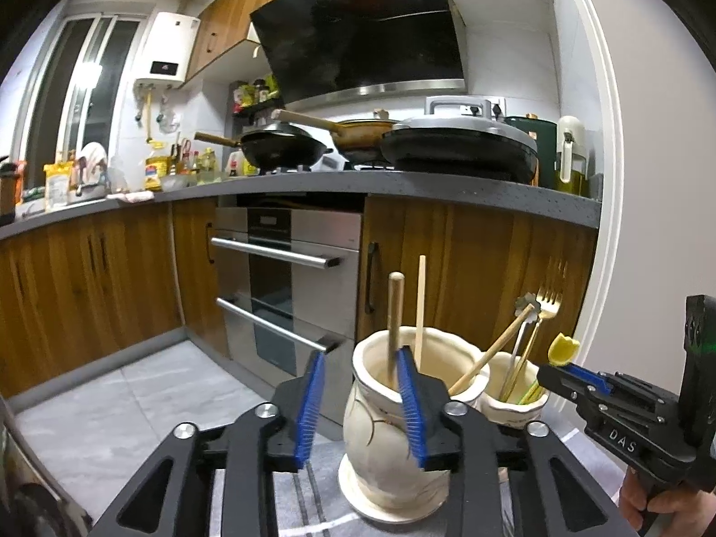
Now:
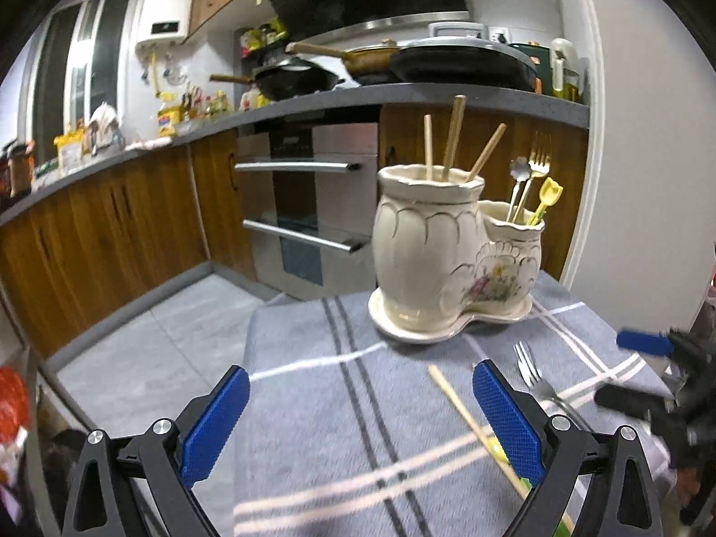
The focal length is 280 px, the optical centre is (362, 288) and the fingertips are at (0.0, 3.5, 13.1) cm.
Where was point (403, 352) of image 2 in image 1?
[376, 525]
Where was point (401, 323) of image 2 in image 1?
[374, 502]
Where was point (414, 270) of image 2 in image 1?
[391, 477]
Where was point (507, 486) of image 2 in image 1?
out of view
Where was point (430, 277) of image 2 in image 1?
[410, 482]
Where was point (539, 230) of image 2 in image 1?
[542, 404]
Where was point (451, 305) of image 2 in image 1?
[431, 492]
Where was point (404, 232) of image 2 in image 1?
[382, 445]
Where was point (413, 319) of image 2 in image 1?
[388, 501]
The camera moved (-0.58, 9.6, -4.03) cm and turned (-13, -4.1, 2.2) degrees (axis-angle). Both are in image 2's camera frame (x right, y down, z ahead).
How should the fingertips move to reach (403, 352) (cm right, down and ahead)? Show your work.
Same point in image 1: (376, 525)
Lens distortion: too large to triangulate
Depth by eye ~ 25.3 cm
Right of the camera ~ 3.9 cm
Down from the camera ~ 5.9 cm
Offset = (right, down, depth) - fingertips = (3.9, 5.9, 25.3) - (0.0, 3.5, 13.1) = (3.9, 2.4, 12.2) cm
Would the fingertips close on that exact spot? no
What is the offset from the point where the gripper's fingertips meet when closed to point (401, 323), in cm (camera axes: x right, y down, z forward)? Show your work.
Same point in image 1: (374, 502)
Lens distortion: too large to triangulate
Depth by eye ~ 25.1 cm
Right of the camera = (x - centre x) * depth / focal length = (401 - 362) * 25.1 / 280 = 3.5 cm
Down from the camera = (y - centre y) * depth / focal length = (323 - 288) * 25.1 / 280 = 3.1 cm
Offset = (right, down, depth) - fingertips = (3.5, 3.1, 25.1) - (0.0, 3.5, 13.1) = (3.5, -0.4, 12.0) cm
Would the fingertips close on that exact spot? no
